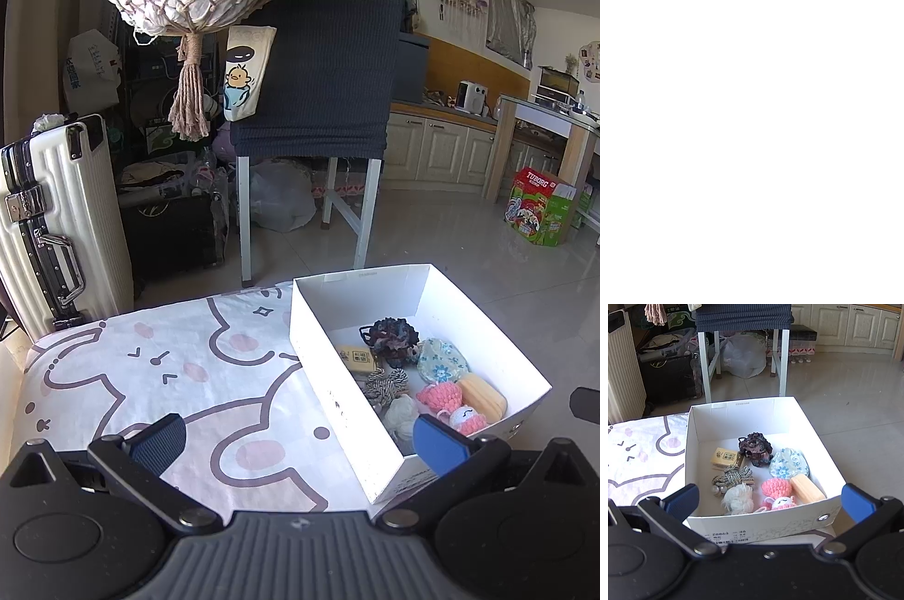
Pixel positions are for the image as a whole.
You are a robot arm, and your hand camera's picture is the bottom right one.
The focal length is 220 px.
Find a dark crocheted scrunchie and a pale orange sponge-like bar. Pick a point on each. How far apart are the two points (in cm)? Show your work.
Dark crocheted scrunchie: pixel (755, 448), depth ≈ 49.6 cm
Pale orange sponge-like bar: pixel (807, 487), depth ≈ 42.5 cm
Difference in the image plane ≈ 13.1 cm
Depth difference = 49.6 − 42.5 = 7.1 cm
Distance = √(difference in the image plane² + depth difference²) = √(13.1² + 7.1²) = 14.9 cm
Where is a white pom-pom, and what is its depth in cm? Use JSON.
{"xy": [739, 499], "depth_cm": 39.8}
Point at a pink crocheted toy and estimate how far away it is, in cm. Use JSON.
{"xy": [777, 493], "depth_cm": 41.7}
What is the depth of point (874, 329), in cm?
166.0
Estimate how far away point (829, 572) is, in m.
0.046
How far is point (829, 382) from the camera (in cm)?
126.1
